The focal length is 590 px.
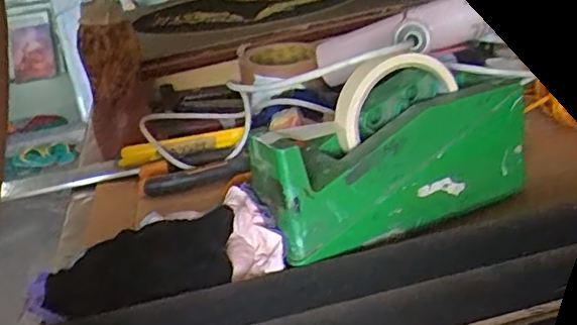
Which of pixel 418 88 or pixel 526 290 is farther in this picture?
pixel 418 88

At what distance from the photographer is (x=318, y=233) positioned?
0.39m

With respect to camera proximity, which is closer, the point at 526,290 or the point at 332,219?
the point at 526,290

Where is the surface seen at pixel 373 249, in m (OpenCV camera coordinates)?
(0.057, 0.058, 0.395)

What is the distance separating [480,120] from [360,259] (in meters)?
0.14

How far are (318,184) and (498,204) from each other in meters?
0.14

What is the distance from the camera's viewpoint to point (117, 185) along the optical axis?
586 mm

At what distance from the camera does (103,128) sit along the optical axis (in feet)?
2.01

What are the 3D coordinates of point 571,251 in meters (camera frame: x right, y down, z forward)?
(0.174, 0.055, 0.364)

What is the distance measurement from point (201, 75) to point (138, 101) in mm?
133

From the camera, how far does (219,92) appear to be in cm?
73.9

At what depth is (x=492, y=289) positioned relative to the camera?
34.5 cm

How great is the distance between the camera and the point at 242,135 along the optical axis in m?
0.58

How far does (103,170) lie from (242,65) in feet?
0.69

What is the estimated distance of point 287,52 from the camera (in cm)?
72.6

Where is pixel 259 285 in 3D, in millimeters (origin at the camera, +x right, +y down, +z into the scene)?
(-18, 78, 377)

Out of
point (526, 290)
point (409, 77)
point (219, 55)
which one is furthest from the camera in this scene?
point (219, 55)

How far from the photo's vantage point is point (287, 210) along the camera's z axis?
0.39 meters

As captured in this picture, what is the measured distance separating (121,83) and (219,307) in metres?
0.32

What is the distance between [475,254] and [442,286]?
39 millimetres

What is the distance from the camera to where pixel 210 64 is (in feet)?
2.40

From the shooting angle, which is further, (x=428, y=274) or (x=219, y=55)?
(x=219, y=55)

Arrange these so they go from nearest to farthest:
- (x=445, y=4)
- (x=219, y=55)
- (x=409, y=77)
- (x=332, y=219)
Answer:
1. (x=332, y=219)
2. (x=409, y=77)
3. (x=445, y=4)
4. (x=219, y=55)
